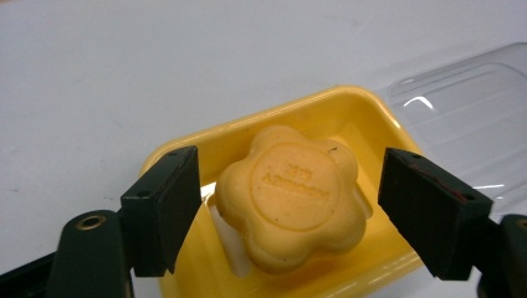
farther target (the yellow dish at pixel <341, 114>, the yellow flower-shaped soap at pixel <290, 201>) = The yellow dish.
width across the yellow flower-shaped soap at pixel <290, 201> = 6.0 centimetres.
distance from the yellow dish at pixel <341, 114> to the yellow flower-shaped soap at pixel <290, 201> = 7.2 centimetres.
